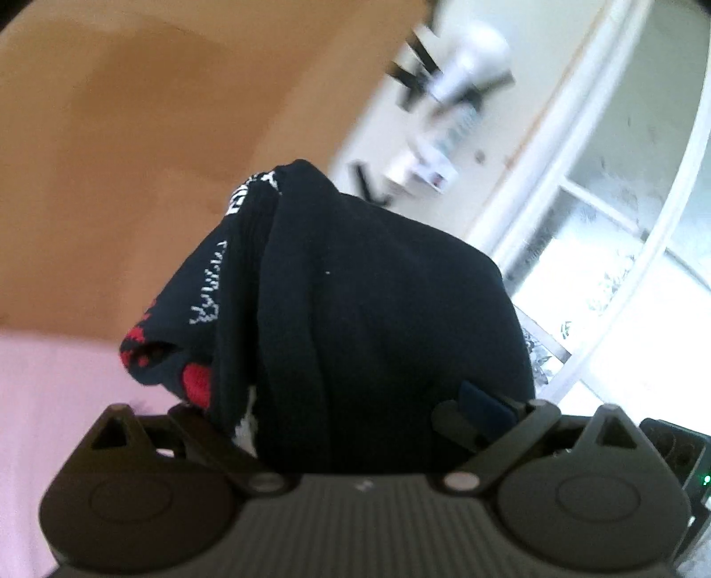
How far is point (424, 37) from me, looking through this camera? 31.7 centimeters
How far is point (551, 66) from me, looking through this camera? 43.8 centimeters
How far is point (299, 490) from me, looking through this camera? 5.9 centimeters
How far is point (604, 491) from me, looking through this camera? 4.6 centimeters
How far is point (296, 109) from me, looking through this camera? 29.7 centimeters
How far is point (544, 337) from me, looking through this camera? 54.2 centimeters
